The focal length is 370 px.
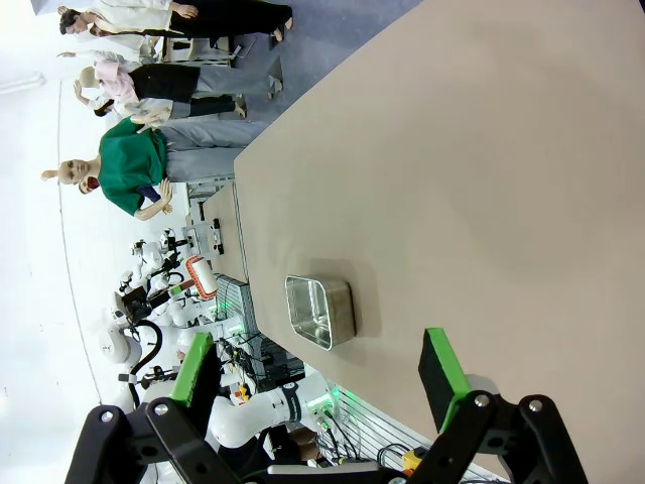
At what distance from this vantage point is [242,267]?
2.24 m

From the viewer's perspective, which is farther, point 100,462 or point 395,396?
point 395,396

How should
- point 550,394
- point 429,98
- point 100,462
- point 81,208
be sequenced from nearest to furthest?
point 100,462
point 550,394
point 429,98
point 81,208

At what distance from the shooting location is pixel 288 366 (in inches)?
90.45

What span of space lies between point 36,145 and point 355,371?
484.8cm

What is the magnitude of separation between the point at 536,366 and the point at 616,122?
9.72 inches

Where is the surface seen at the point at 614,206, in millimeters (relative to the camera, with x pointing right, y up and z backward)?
(239, 34, -233)

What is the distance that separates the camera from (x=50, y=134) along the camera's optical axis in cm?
355.4

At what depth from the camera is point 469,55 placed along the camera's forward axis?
1.102 feet

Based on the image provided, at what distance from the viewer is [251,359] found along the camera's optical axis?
2072mm

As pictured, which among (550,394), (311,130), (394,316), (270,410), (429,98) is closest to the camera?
(550,394)

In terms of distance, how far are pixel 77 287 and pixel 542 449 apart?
4.64m

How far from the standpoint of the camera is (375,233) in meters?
0.54

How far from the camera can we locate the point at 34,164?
135.38 inches

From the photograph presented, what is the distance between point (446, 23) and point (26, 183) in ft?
16.00

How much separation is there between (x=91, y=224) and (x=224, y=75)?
2517 millimetres

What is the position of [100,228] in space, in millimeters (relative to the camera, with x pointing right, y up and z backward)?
(-2659, 234, -3795)

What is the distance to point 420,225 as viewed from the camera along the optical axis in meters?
0.46

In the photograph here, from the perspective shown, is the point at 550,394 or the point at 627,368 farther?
the point at 550,394

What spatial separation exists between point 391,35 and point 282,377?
215.4cm

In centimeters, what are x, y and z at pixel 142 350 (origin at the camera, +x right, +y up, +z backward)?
(-60.0, -33.9, -108.0)

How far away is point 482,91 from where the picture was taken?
33.3 centimetres

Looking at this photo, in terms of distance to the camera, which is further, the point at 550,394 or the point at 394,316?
the point at 394,316
